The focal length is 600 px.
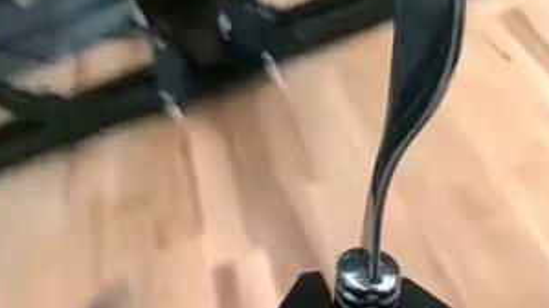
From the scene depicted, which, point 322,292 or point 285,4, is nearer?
point 322,292

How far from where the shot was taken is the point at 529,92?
18.79 inches

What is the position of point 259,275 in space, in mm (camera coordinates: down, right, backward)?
(90, -10, -435)

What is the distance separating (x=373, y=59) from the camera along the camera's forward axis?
1.880 feet

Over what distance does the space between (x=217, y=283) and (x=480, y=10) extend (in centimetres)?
36.2

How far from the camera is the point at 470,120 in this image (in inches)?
18.78

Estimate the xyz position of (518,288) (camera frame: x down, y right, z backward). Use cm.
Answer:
(8.6, 15.5, -36.2)

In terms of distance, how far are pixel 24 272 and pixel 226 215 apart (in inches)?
7.28

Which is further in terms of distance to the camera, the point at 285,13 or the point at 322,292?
the point at 285,13

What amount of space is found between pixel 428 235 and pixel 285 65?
266 millimetres

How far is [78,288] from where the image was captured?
48.4 cm

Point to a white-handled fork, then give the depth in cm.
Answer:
[401,70], 8.5 cm

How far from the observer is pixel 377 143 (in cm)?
49.3

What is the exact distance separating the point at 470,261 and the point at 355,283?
0.328 meters

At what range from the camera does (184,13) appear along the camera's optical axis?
0.575 m

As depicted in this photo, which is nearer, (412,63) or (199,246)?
(412,63)

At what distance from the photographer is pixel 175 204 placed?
1.700 ft

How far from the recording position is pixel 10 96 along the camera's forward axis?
58.7 centimetres
